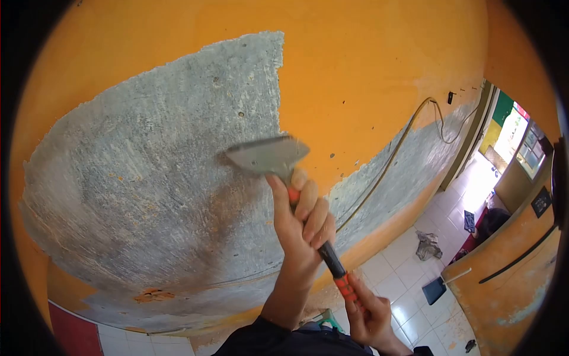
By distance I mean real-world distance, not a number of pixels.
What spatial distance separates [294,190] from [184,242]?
23.3 centimetres

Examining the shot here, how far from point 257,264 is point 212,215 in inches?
11.20

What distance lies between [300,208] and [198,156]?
13.8 centimetres

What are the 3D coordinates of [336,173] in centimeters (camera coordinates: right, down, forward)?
(9.7, -2.2, 35.6)

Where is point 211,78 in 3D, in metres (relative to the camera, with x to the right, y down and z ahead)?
(-0.075, -0.104, 0.148)

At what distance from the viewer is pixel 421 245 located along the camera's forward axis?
1688mm

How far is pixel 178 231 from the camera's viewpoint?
26.3 centimetres

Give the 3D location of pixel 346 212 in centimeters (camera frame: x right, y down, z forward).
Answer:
(17.5, 8.4, 52.0)

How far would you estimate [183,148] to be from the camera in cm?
18.3

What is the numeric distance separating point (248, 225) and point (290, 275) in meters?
0.140

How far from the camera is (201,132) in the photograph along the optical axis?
0.183 m

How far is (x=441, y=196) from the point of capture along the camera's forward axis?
2.101m

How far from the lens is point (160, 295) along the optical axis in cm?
36.7

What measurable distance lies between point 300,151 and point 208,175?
0.418ft

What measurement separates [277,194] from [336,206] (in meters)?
0.285

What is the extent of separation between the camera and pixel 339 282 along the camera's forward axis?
0.684 feet

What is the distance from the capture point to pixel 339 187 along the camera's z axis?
40.3 cm

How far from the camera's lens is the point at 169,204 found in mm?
221
